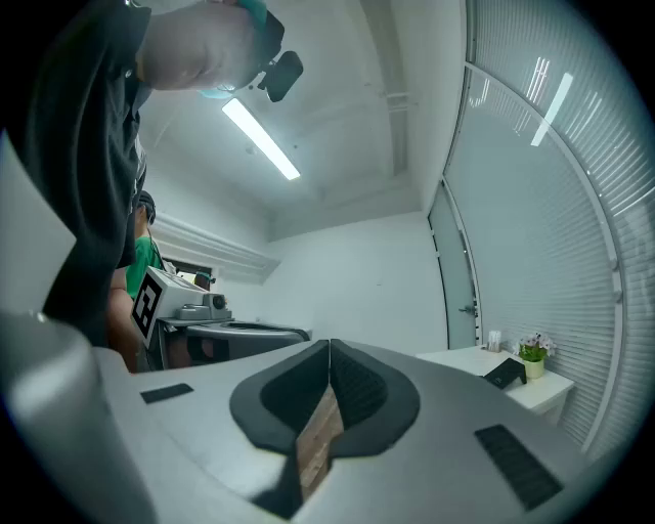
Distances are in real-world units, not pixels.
Compute the norm of the vector from point column 436, row 338 to point column 218, row 180.
About 14.5 feet apart.
Compute the norm of the vector from point column 387, row 137 to point column 291, row 290.
About 9.9 feet apart.
Compute the norm of the vector from point column 217, row 137 to point column 267, row 317.
About 10.9 feet apart.
9 feet — is point column 387, row 137 closer than that to the camera? (yes/no)
Yes
Checking: how far is point column 217, row 137 from my camera right now?
About 5.4 feet.
Point column 291, row 290 — depth?
Looks like 9.4 feet.
Give me the depth of point column 267, row 317.
Roughly 9.7 feet.
Please determine whether point column 436, row 338 is closer to the camera than point column 218, row 180. (yes/no)
Yes
